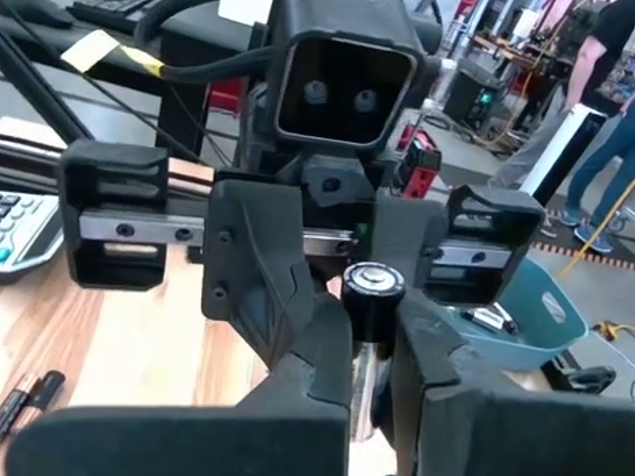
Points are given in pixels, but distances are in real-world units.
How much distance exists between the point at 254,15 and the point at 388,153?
0.840 meters

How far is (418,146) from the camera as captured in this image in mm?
2511

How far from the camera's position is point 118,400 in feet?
1.082

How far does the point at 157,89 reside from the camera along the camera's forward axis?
0.782m

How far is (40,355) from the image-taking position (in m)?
0.338

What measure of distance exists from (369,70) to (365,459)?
31.9 cm

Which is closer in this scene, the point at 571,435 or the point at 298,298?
the point at 571,435

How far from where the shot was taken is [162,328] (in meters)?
0.398

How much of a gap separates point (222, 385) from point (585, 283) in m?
2.982

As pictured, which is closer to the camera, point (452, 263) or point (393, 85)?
point (393, 85)

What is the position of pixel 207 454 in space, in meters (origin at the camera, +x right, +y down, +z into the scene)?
(-0.009, 0.017, 0.034)

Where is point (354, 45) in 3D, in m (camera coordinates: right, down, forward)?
(0.011, -0.061, 0.139)

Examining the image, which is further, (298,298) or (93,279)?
(93,279)

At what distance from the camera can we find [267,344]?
0.462ft

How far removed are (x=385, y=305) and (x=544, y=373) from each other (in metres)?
0.517

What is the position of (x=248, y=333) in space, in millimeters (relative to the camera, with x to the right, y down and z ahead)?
(-24, 33, 153)

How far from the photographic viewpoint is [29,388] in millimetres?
305

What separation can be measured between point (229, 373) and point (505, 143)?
465.7 cm

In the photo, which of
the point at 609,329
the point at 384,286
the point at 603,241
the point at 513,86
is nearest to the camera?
the point at 384,286

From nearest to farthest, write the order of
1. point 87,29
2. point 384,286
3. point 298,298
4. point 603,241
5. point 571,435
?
point 571,435 < point 384,286 < point 298,298 < point 87,29 < point 603,241

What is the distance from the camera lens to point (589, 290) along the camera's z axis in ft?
8.857

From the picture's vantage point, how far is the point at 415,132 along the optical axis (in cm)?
266.5

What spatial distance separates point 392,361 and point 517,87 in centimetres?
523.1
